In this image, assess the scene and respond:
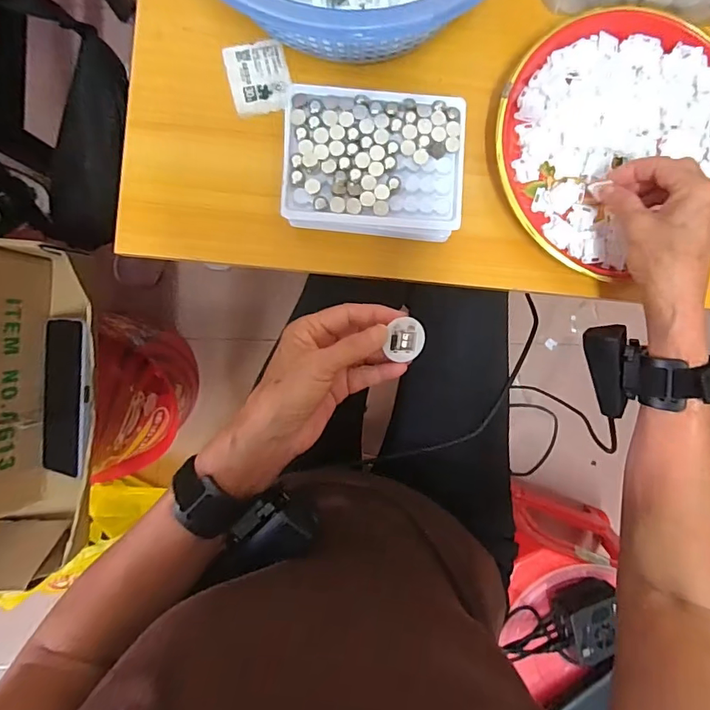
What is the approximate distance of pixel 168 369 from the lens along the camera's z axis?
2.557ft

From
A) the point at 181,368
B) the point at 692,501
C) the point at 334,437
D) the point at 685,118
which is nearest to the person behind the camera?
the point at 692,501

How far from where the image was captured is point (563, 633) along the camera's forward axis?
1.970 feet

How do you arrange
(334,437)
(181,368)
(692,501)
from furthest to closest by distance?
(181,368) > (334,437) > (692,501)

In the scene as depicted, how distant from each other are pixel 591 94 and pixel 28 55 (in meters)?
0.662

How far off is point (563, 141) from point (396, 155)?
152 millimetres

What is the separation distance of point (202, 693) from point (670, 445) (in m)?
0.306

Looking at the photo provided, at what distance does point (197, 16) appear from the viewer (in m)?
0.402

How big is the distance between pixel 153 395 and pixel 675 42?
724 mm

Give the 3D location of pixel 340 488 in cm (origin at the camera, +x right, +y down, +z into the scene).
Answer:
(-0.9, 11.6, 42.8)

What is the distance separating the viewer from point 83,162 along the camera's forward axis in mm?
679

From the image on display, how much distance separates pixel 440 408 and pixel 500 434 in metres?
0.076

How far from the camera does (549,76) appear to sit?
0.371 metres

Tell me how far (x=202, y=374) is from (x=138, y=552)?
23.24 inches

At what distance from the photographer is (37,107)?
64.4 centimetres

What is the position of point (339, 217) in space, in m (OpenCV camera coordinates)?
(-0.008, -0.100, 0.345)

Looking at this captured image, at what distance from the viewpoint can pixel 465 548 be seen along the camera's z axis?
0.422 m

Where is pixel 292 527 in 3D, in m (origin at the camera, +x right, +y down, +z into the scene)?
(-0.037, 0.110, 0.317)

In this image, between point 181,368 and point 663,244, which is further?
point 181,368

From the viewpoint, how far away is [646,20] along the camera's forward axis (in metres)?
0.360

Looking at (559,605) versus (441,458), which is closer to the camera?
(441,458)

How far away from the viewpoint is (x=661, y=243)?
0.996ft

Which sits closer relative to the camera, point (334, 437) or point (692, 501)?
point (692, 501)
